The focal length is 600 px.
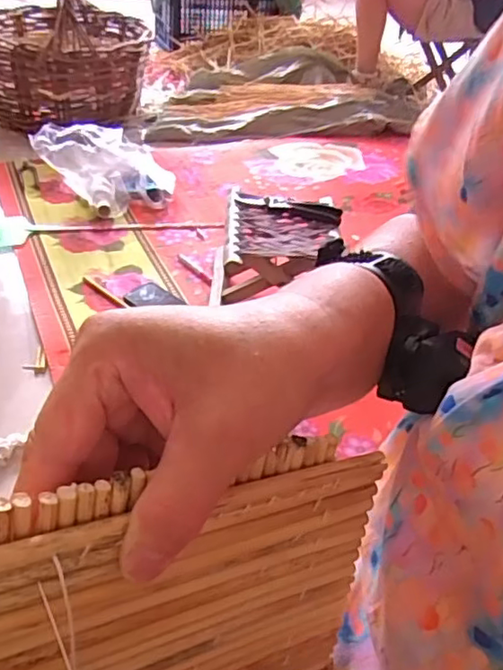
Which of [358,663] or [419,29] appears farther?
[419,29]

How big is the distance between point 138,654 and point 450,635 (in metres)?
0.128

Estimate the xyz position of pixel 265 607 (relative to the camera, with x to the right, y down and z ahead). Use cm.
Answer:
(0.6, 11.5, 24.8)

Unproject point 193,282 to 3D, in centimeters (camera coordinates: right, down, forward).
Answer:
(-12.0, -10.8, 124.1)

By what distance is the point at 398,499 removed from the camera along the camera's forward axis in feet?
0.883

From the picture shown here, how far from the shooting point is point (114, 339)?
192mm

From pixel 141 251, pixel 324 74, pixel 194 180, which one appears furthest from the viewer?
pixel 324 74

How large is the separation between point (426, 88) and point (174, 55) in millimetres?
960

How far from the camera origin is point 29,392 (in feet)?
3.140

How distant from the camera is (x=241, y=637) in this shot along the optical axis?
24.6 centimetres

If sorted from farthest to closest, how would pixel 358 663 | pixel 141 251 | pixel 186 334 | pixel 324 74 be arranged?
pixel 324 74, pixel 141 251, pixel 358 663, pixel 186 334

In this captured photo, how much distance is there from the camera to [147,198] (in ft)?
4.772

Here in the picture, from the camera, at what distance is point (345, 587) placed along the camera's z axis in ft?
0.895

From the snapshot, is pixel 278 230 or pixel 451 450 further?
pixel 278 230

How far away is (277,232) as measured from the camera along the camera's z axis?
1.118m

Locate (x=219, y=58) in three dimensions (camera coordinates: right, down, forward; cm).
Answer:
(-11.1, -95.0, 211.0)

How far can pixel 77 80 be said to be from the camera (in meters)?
1.599

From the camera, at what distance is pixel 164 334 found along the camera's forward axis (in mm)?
194

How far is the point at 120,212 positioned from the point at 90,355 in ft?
4.188

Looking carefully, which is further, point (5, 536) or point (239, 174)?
point (239, 174)

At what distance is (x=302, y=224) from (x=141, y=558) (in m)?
1.019

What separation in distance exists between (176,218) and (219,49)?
39.27 inches

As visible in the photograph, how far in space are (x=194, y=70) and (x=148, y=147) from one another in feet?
1.523
